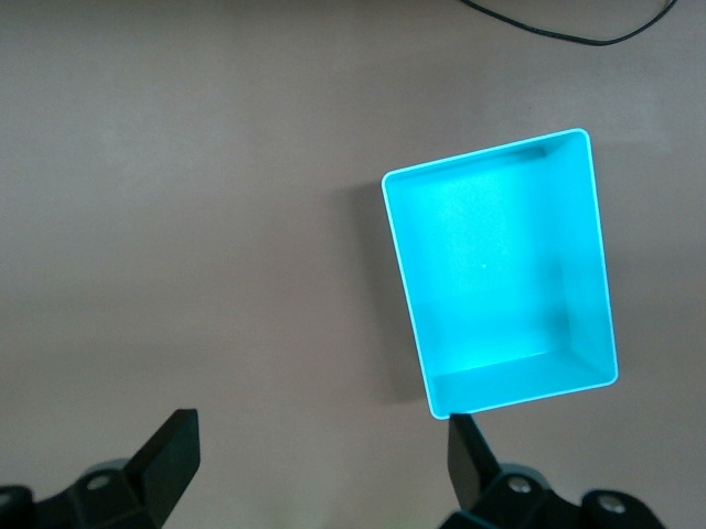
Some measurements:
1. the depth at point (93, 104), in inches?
approximately 22.7 inches
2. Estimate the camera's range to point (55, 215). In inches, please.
approximately 23.9 inches
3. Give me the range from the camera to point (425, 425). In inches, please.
approximately 25.8 inches
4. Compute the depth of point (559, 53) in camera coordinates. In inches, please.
approximately 21.8 inches
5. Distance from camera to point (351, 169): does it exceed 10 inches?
yes
